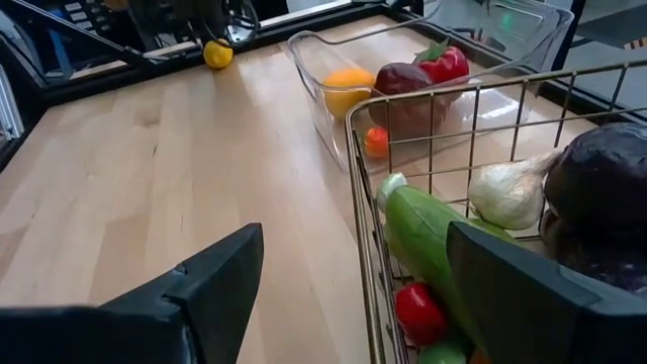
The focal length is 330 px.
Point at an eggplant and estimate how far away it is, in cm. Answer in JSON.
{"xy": [596, 180], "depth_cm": 17.6}
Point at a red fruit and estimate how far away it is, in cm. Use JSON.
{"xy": [421, 316], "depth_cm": 17.8}
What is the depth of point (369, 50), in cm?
55.8
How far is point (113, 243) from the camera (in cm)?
31.7
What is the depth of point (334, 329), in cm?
22.7
